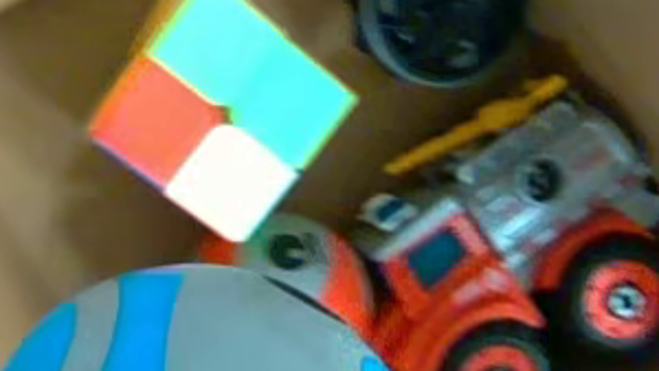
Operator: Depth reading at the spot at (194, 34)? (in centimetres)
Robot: Roughly 17.8 cm from the viewpoint.
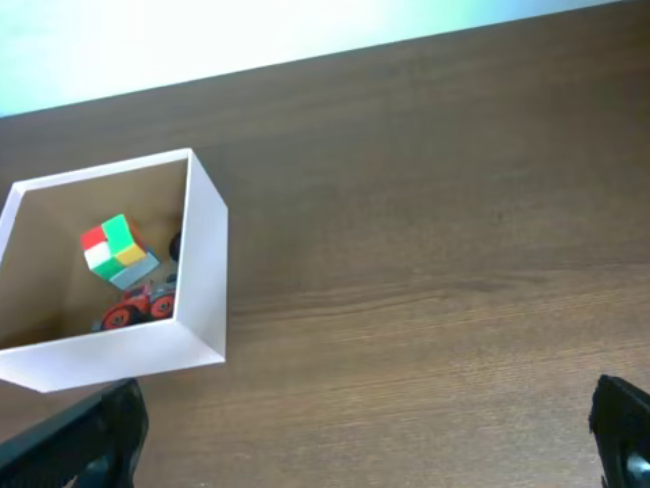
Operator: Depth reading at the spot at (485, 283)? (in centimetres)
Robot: Roughly 41.8 cm from the viewpoint.
